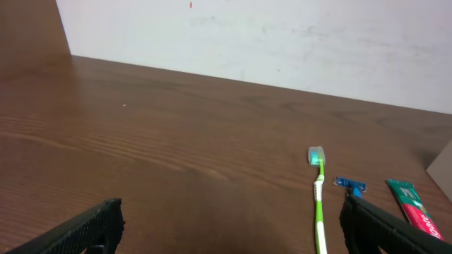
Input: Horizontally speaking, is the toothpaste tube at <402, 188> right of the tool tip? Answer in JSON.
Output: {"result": true}
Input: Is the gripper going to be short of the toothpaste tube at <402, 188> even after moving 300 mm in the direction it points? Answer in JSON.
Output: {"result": false}
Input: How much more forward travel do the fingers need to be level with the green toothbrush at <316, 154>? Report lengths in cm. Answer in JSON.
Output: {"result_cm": 23.4}
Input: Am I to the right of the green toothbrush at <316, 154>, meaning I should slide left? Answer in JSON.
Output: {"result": false}
